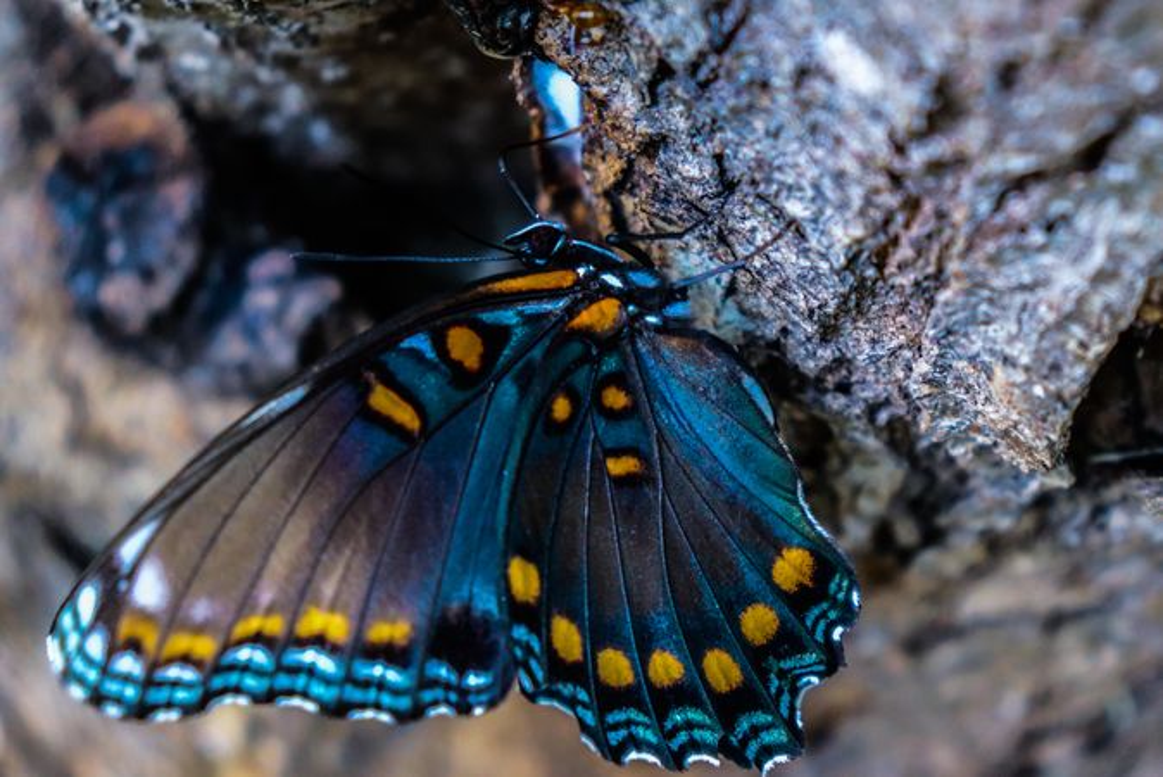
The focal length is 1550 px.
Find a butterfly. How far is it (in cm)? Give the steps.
Pixel: (490, 530)
Edge pixels: (76, 586), (801, 503)
Size in the image = √((801 - 76)² + (586 - 503)²) = 730 px
Physical size ≈ 4.9 cm
Depth = focal length × physical size / size in the image = 1550 × 4.9 / 730 = 10.4 cm
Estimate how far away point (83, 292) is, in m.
0.117
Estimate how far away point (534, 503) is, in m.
0.106
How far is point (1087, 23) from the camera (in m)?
0.073
